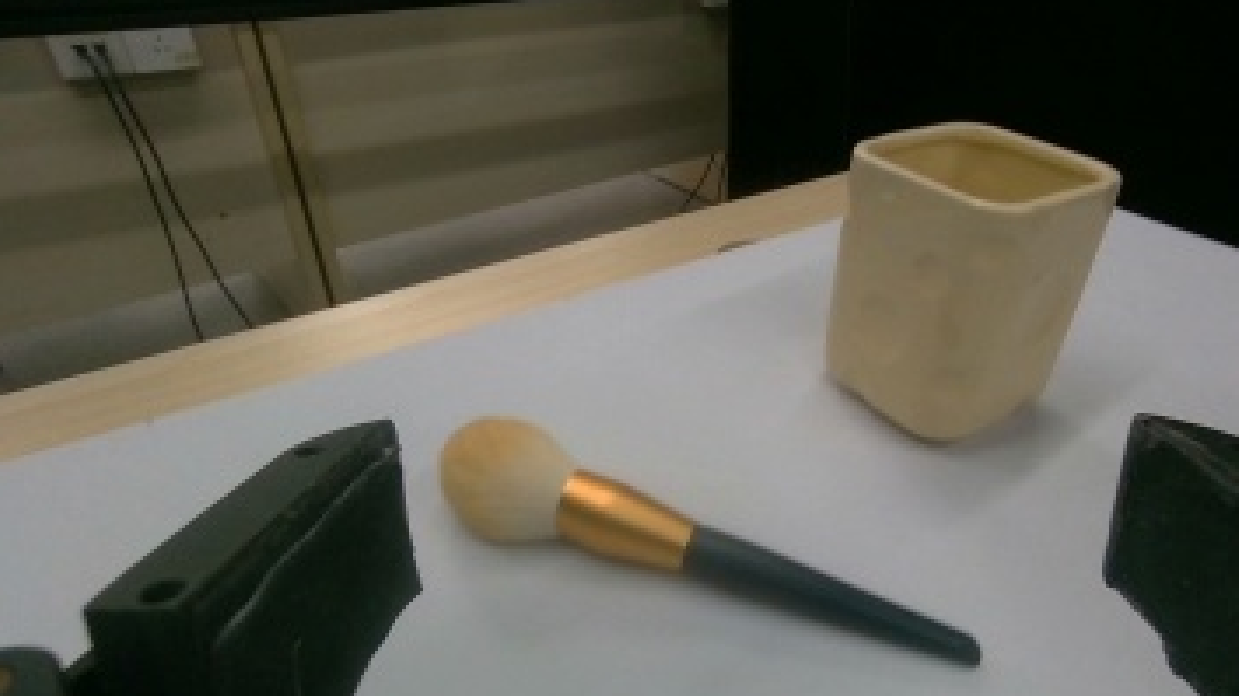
Prompt: Estimate the actual length of the gold ferrule at (617, 522). In cm, please. Leave out the unit.
Response: 4.5

Prompt: I need the width of the beige square cup at (978, 204). In cm, please. Leave out the unit.
Response: 9.6

Prompt: Is the gold ferrule at (617, 522)'s width under 3.5 centimetres?
Response: yes

